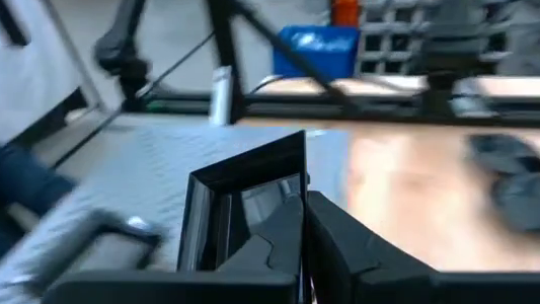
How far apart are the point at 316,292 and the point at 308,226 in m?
0.02

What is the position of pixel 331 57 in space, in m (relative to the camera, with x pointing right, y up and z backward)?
(0.386, 0.595, -2.057)

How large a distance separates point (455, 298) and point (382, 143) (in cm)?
52.7

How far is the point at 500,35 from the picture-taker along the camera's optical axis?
181.0 cm

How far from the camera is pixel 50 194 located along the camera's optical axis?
63.9 centimetres

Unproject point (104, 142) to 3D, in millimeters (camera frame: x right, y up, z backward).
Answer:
(-1095, 64, -2158)

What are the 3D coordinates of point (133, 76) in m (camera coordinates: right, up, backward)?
(-0.272, 0.150, -0.647)

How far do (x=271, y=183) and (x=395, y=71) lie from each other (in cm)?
215.8

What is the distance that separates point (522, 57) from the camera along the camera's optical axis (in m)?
2.43

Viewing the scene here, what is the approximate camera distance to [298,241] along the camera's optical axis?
0.07 metres

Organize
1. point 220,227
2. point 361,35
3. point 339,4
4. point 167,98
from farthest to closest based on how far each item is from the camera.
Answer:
1. point 339,4
2. point 361,35
3. point 167,98
4. point 220,227

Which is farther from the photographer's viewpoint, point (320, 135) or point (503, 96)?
point (503, 96)

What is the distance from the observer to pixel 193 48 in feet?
10.68

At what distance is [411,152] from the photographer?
1.675 feet

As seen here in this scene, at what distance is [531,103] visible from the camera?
0.54 meters

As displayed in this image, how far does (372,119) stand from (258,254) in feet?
1.82

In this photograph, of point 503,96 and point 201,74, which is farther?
point 201,74

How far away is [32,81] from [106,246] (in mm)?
2167

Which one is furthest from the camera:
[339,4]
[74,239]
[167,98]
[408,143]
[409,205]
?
[339,4]

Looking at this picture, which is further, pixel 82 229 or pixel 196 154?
pixel 196 154

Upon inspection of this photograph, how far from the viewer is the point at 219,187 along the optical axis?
0.457ft

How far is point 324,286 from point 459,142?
518mm

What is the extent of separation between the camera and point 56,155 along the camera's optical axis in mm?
2063
